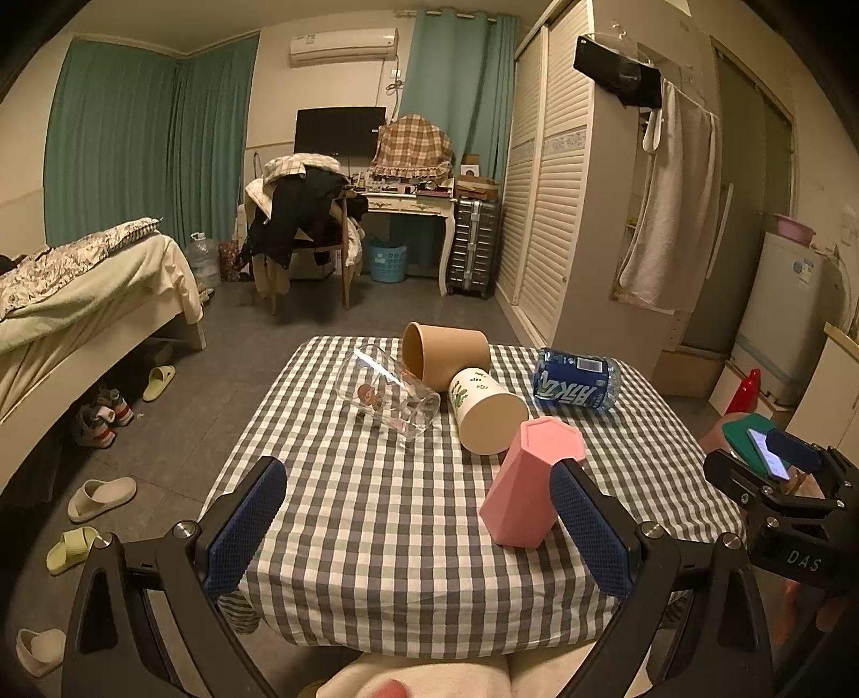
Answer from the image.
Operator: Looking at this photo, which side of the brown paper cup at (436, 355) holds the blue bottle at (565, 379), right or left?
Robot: right
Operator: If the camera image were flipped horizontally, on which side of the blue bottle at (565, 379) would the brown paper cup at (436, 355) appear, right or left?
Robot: right
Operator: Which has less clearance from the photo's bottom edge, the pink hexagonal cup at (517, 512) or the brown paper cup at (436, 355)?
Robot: the pink hexagonal cup
